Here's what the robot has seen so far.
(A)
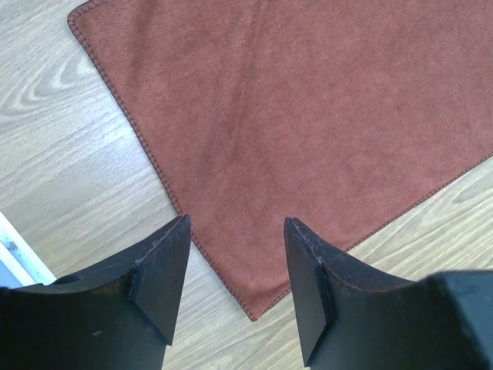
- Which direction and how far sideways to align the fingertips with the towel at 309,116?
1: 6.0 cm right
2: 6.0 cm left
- 1
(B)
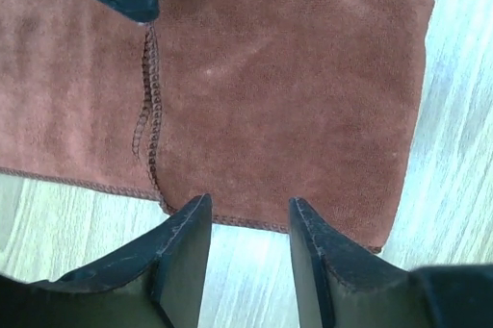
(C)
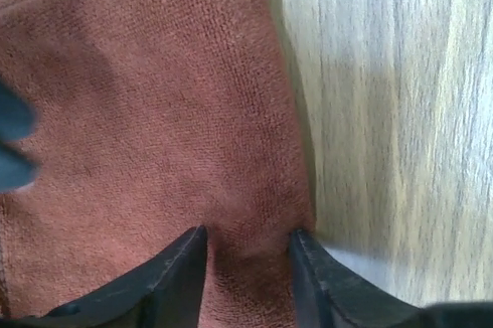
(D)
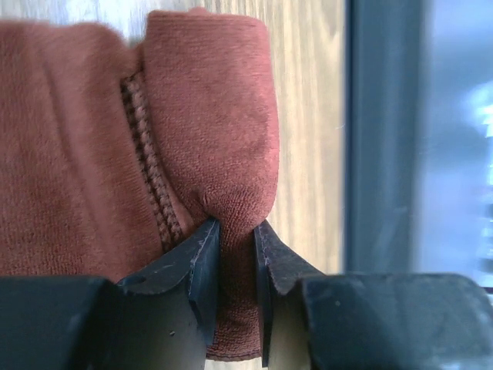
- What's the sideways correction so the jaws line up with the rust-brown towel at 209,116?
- 1.0 cm left
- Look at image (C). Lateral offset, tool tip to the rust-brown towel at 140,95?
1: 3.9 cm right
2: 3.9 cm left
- 2
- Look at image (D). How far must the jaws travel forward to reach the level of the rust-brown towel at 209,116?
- 1.6 cm
